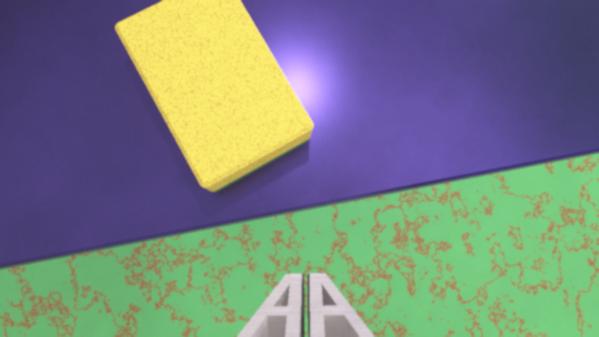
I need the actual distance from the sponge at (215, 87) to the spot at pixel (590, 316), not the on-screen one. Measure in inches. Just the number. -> 44
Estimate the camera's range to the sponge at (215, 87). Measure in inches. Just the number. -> 8
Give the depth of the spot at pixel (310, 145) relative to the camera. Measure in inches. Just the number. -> 9
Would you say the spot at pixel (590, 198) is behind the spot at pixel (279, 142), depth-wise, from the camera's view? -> yes
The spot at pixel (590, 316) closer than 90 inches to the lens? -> yes
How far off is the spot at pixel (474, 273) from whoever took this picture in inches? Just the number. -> 37
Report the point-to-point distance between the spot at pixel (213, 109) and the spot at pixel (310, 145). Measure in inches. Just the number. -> 2
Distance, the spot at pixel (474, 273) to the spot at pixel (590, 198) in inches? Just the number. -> 14
